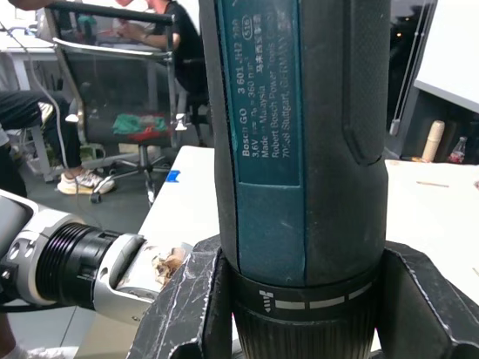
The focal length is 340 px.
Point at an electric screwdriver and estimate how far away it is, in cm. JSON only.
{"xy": [297, 67], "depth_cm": 5.8}
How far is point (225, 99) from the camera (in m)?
0.063
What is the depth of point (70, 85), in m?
1.380
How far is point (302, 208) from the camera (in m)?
0.064
